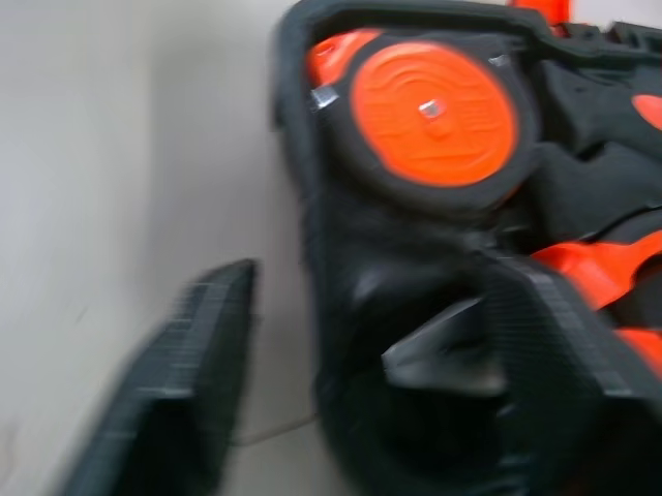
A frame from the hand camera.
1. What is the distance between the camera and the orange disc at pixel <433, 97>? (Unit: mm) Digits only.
106
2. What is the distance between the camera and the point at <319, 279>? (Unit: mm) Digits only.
100
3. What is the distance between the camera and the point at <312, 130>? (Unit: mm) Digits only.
108
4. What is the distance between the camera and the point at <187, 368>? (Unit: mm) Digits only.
60
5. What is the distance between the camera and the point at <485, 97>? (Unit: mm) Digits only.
109
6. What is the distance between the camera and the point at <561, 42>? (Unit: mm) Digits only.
143
